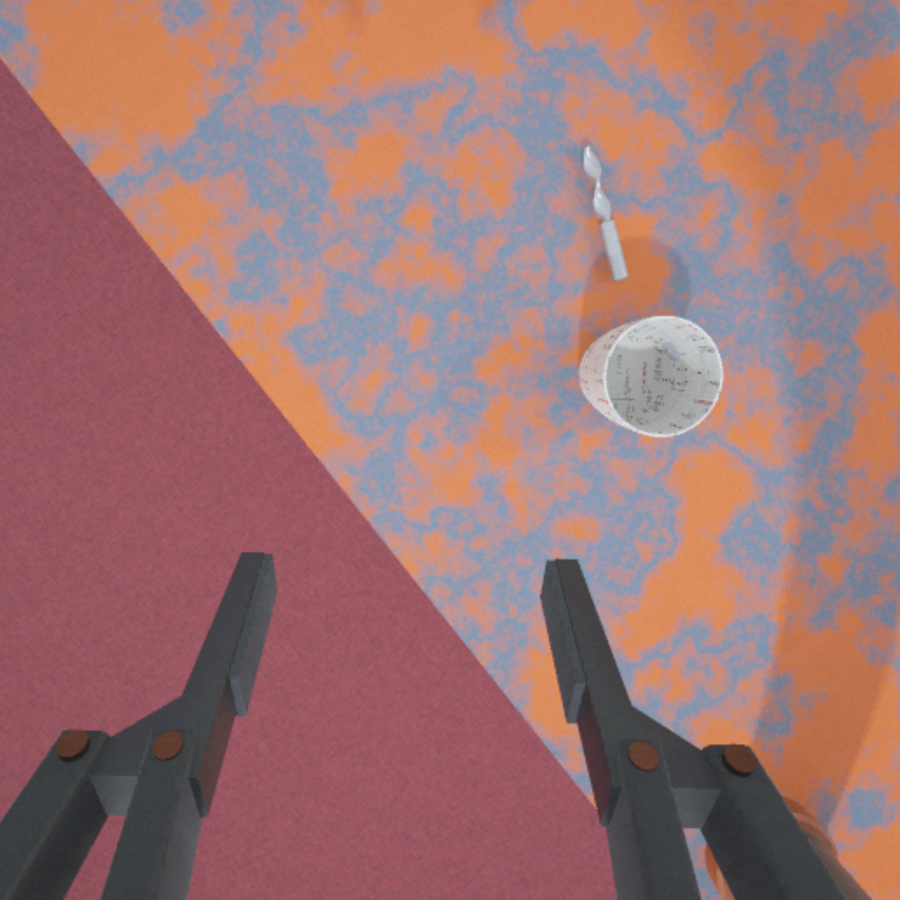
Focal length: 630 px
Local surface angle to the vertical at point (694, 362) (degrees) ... 4
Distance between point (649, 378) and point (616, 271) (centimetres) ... 7.6
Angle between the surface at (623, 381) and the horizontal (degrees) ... 0
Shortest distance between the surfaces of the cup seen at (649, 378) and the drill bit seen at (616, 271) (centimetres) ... 3.2
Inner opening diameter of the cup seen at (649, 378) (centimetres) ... 6.8
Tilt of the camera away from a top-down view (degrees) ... 10
